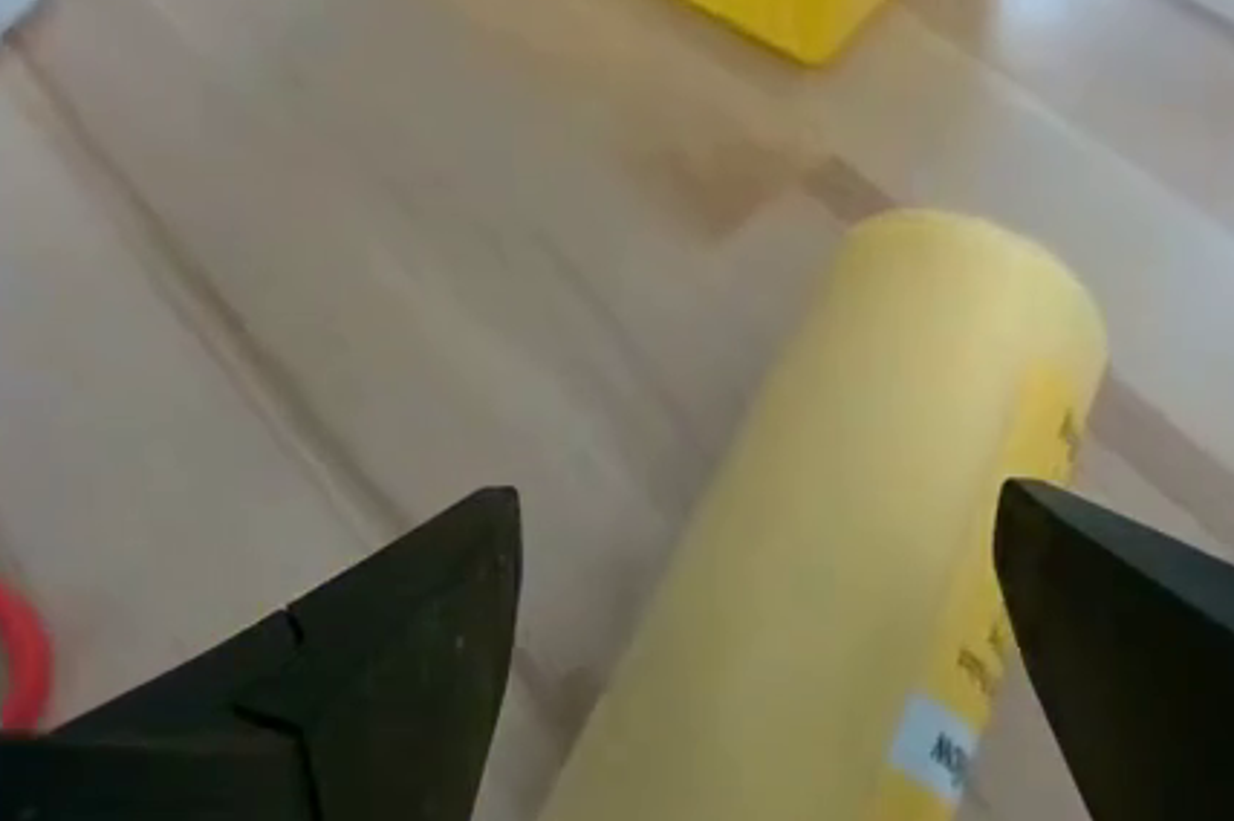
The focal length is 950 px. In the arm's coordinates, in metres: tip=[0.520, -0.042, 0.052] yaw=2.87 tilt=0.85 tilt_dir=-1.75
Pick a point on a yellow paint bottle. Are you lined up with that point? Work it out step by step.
Yellow paint bottle: pixel (764, 773)
Where the gripper would land if lowered straight down: (786, 571)
Offset right in the image ≈ -0.004 m
Offset up in the image ≈ -0.024 m
Image right, in the arm's axes = (cos(yaw), sin(yaw)) = (cos(2.87), sin(2.87)) = (-0.963, 0.268)
Image up, in the arm's axes = (-sin(yaw), cos(yaw)) = (-0.268, -0.963)
Move = offset right × image right + offset up × image up = -0.004 × (-0.963, 0.268) + (-0.024) × (-0.268, -0.963) = (0.010, 0.022) m
Goal = tip + move = (0.520, -0.042) + (0.010, 0.022) = (0.530, -0.020) m
Length of the move = √(0.010² + 0.022²) = 0.024 m
Lined up (within 0.02 m)? 0.024 ≥ 0.02, so no
